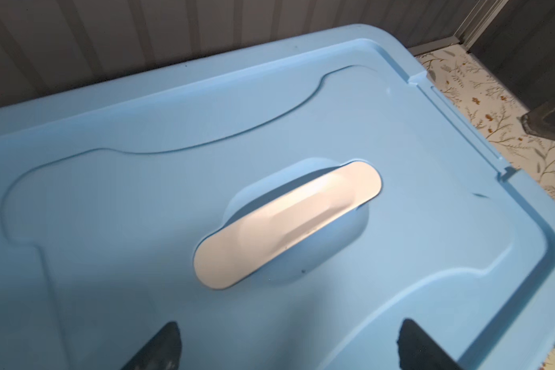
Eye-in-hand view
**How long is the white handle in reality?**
0.115 m

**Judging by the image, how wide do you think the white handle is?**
0.024 m

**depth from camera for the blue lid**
0.125 m

